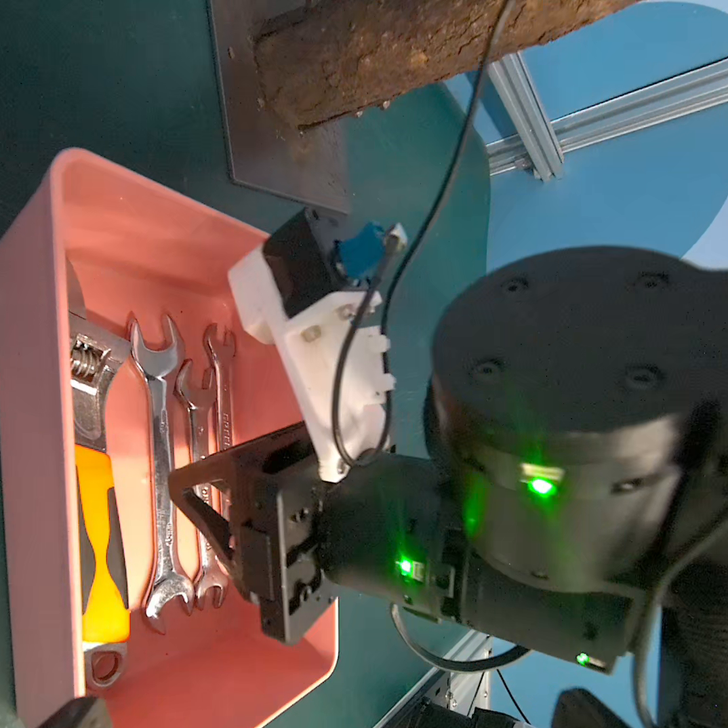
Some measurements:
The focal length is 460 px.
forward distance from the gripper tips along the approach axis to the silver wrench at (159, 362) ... 18.3 cm
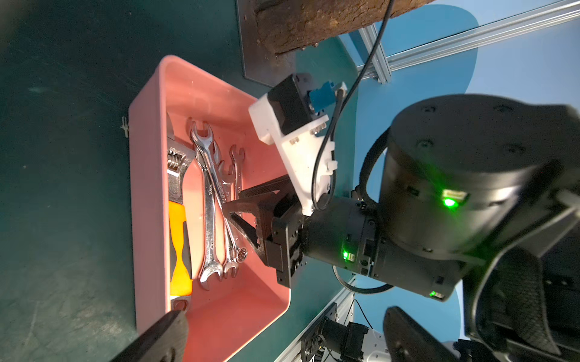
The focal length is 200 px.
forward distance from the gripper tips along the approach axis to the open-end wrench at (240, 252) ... 15.5 cm
